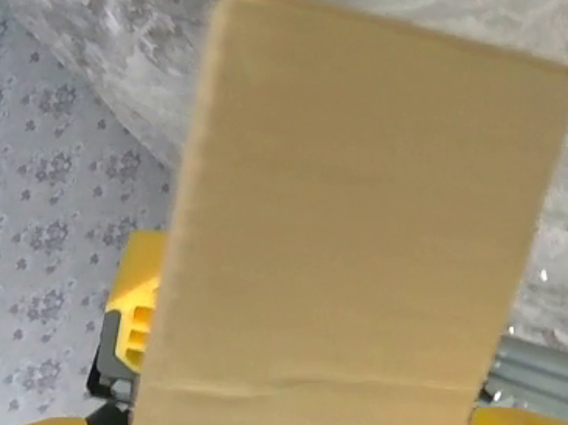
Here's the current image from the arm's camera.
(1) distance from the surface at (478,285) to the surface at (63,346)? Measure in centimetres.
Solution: About 76.5 cm.
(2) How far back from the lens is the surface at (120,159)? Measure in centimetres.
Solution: About 77.9 cm.
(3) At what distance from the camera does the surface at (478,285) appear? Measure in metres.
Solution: About 0.068 m.
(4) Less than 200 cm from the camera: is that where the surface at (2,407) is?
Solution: Yes.
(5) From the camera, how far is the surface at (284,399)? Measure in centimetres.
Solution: About 6.9 cm.
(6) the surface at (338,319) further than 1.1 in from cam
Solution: Yes.
